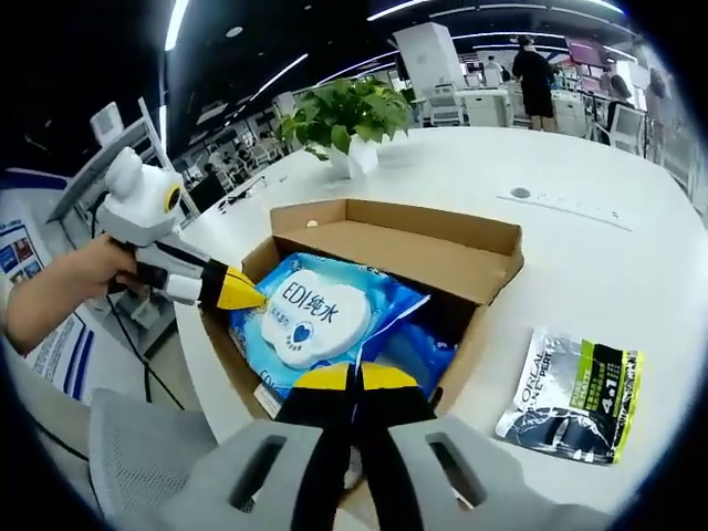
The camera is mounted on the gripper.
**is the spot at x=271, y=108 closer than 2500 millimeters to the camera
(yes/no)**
No.

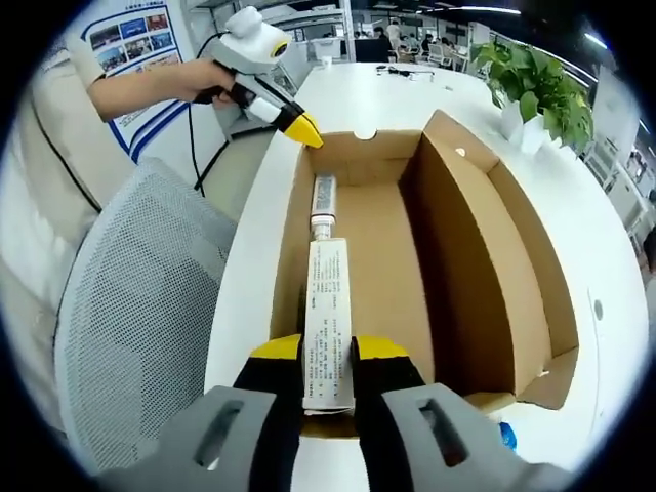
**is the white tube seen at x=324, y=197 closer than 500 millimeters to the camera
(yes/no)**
Yes.

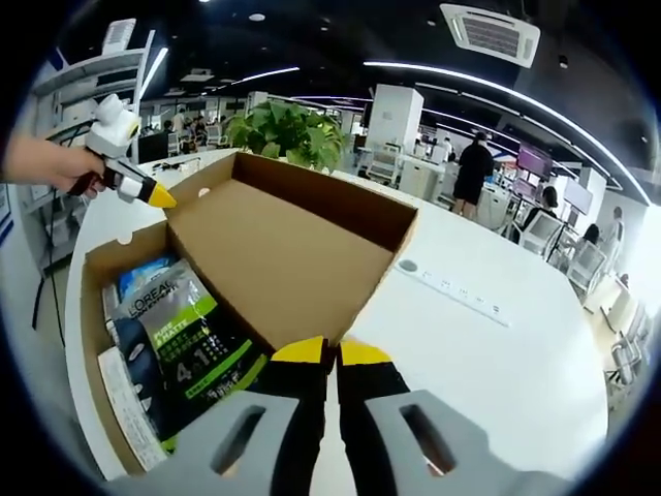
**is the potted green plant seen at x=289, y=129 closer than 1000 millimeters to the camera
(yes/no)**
Yes.

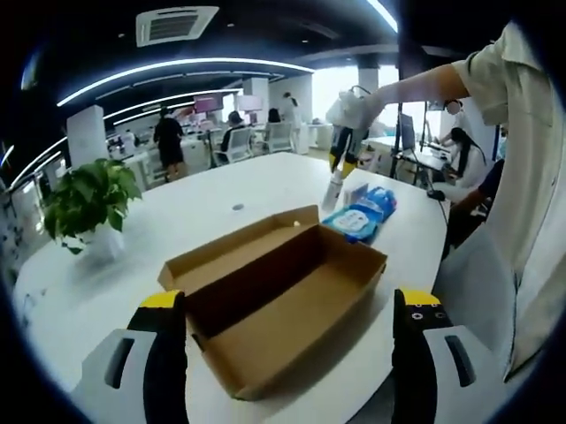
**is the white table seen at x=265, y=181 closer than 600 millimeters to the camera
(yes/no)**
No.

